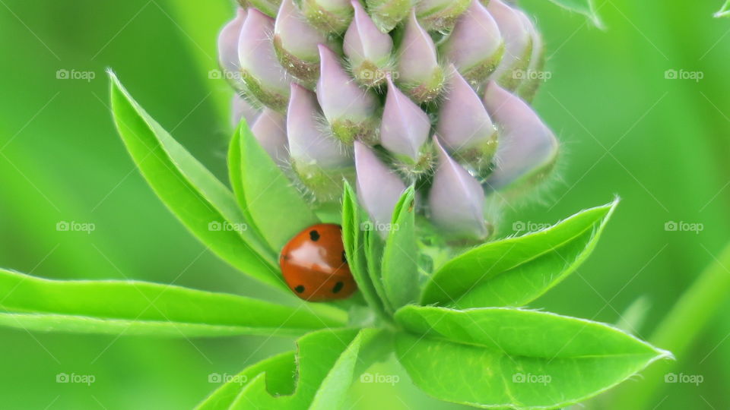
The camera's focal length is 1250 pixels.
Question: If I'm looking through this camera, how far away is the red ladybird shell?
(A) 0.16 meters (B) 0.09 meters
Answer: (B)

Question: Is the camera more than 0.043 meters away from the surface at <432, 178>?
(A) Yes (B) No
Answer: (A)

Question: Quick check: how far is the surface at <432, 178> from the red ladybird shell at <318, 264>? Roughly is fine.
Answer: 0.01 meters

Question: How far does the lilac flower bud at <314, 148> lie from the point of view of this shot?
(A) 0.09 meters (B) 0.04 meters
Answer: (A)

